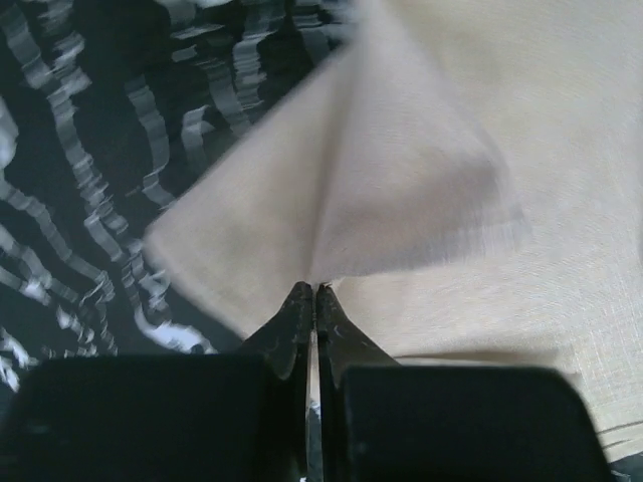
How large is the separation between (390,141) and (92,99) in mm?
117

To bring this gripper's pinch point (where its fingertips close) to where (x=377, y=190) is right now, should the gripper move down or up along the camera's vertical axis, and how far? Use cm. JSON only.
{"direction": "up", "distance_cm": 4.1}

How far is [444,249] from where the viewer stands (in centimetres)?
16.4

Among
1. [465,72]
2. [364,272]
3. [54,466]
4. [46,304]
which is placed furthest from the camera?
[46,304]

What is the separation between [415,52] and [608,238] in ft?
0.359

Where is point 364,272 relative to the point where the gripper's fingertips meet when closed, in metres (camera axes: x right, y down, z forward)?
(0.020, -0.007, 0.020)

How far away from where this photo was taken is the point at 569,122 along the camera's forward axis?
14.3 centimetres

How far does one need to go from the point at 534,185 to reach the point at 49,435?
0.166 m

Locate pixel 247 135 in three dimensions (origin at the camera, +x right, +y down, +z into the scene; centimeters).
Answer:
(-3.0, -4.3, 15.4)

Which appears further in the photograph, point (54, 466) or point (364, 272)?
point (364, 272)

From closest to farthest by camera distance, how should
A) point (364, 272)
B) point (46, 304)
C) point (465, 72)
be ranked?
1. point (465, 72)
2. point (364, 272)
3. point (46, 304)

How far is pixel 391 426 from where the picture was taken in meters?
0.031

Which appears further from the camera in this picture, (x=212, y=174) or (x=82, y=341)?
(x=82, y=341)

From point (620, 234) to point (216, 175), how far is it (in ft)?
0.546

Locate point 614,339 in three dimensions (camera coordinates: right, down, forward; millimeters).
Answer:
(133, 44, 177)

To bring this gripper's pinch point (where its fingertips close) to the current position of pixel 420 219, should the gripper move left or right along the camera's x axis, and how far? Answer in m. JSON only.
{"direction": "right", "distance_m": 0.041}

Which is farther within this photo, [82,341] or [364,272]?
[82,341]

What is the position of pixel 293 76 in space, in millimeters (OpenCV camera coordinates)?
(-11, -63, 145)

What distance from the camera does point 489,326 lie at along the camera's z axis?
176mm

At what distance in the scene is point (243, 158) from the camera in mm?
155

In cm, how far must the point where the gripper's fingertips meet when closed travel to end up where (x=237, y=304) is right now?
4.8

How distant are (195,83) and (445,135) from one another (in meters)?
0.096

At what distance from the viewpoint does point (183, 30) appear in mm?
141

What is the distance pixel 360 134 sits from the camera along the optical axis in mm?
147

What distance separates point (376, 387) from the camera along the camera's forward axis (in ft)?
0.107

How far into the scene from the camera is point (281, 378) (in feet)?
0.136

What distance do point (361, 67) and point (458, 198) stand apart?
0.062m
